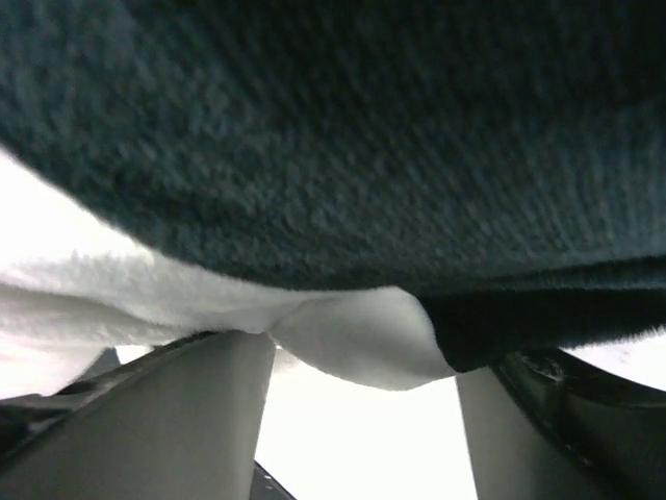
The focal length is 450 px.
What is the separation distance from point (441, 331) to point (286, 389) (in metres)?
0.171

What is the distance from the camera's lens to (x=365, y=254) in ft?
0.225

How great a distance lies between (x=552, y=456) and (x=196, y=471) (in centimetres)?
6.1

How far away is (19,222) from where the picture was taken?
0.238ft

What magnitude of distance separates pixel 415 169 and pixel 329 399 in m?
0.207

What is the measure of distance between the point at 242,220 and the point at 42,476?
37 millimetres

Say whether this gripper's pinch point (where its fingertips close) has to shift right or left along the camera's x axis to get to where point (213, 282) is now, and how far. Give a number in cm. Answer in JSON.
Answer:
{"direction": "left", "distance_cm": 3.0}

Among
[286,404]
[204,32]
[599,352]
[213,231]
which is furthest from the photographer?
[286,404]

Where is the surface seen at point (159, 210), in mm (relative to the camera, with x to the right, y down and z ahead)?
(-24, -5, 65)

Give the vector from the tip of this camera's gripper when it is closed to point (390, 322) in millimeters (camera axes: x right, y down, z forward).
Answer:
(3, -2, -52)

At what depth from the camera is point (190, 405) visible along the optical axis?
8.1cm

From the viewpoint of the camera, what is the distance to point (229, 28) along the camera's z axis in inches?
1.77

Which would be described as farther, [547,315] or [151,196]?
[547,315]

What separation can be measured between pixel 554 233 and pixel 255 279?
4.8 centimetres

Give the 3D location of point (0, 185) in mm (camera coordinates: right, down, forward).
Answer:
(-47, -9, 67)

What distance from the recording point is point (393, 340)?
0.100m

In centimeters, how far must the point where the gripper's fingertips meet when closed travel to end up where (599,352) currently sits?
9.6

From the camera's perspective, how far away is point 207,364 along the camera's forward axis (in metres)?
0.091

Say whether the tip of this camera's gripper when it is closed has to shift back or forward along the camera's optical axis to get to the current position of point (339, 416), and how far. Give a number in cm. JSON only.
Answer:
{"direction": "forward", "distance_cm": 9.1}

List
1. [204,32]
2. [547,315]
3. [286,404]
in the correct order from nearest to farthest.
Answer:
[204,32] → [547,315] → [286,404]

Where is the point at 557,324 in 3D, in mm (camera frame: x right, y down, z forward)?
(47, 16, 91)

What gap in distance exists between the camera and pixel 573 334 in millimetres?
90

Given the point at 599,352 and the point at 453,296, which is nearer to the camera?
the point at 453,296

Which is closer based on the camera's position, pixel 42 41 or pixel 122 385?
pixel 42 41

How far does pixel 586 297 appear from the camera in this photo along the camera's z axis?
3.44 inches

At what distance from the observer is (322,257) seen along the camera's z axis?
70 mm

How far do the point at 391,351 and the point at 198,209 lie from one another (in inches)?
2.24
